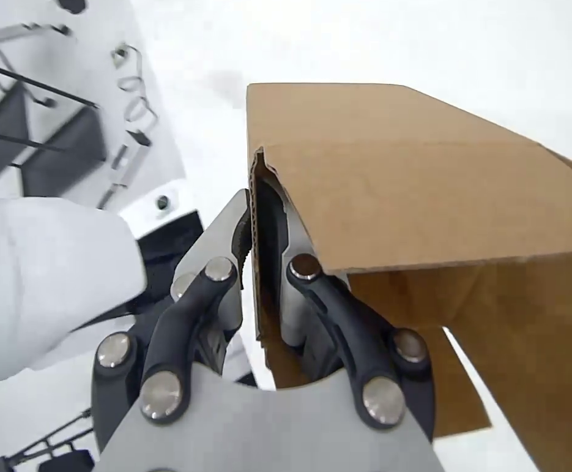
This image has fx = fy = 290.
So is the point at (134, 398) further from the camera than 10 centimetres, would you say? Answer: No
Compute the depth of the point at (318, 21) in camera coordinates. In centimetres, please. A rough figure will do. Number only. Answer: 38
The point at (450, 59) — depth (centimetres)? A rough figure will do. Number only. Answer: 32
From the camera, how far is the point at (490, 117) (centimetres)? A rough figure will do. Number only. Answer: 31
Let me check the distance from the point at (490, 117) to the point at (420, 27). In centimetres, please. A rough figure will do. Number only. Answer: 14
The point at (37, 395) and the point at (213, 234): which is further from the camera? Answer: point at (37, 395)
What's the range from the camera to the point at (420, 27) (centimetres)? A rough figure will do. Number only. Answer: 33
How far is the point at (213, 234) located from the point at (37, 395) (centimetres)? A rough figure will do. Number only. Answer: 221
